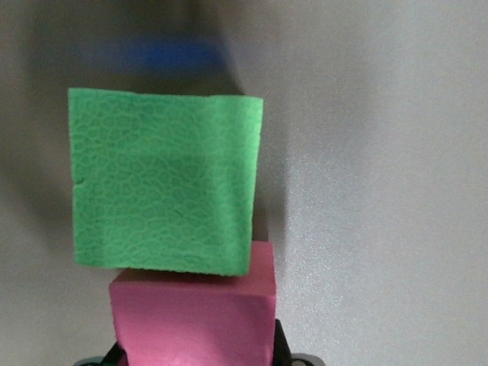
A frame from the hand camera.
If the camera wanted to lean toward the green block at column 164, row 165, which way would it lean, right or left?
Left

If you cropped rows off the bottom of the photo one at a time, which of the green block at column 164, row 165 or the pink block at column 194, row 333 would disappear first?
The pink block

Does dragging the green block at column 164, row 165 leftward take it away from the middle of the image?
Yes

